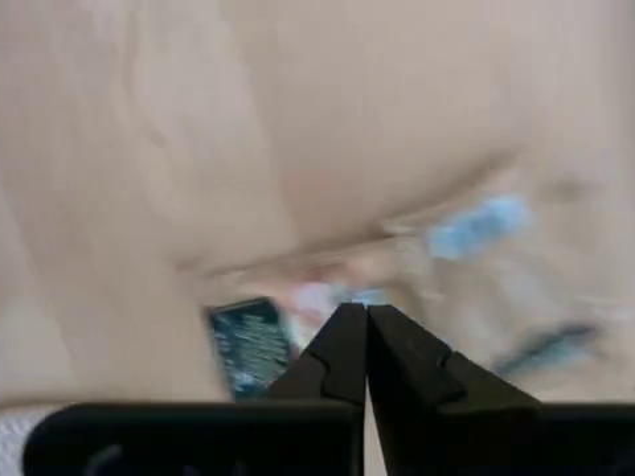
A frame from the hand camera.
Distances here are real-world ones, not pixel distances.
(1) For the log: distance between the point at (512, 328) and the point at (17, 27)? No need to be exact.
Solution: approx. 213 millimeters
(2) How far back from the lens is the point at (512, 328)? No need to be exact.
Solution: approx. 170 millimeters
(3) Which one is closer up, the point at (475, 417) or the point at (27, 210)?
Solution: the point at (475, 417)
